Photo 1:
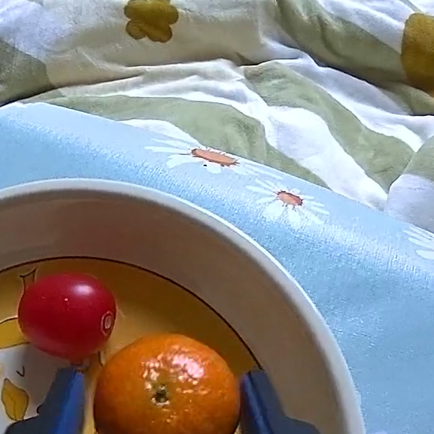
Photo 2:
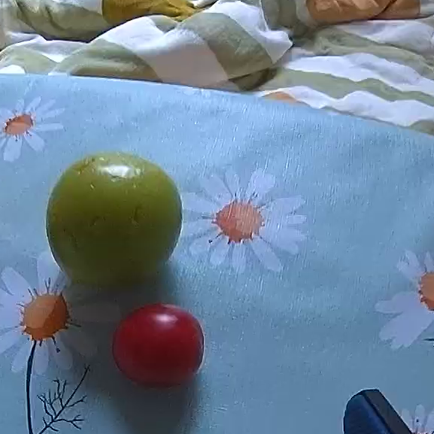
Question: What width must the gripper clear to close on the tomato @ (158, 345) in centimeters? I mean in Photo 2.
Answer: Around 3.3 cm.

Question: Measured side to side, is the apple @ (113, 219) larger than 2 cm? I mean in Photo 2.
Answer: Yep.

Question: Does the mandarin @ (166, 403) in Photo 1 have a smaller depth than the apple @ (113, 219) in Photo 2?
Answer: Yep.

